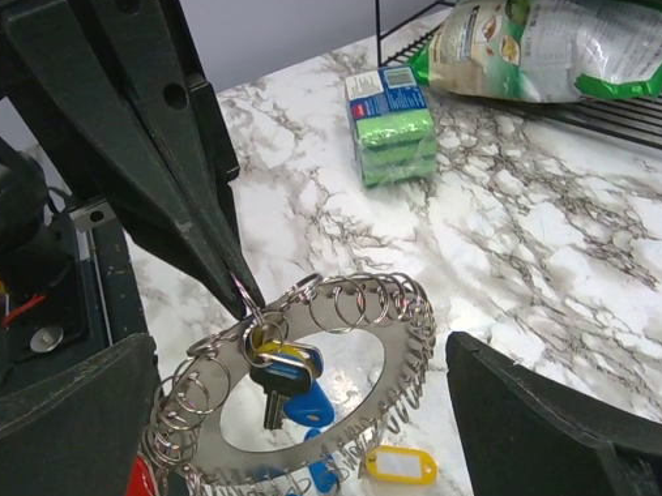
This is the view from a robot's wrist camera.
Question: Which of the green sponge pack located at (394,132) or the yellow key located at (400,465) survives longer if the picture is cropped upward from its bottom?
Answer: The green sponge pack

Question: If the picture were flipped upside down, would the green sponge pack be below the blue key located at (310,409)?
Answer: Yes

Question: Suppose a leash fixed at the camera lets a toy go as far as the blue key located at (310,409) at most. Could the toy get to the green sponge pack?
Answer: No

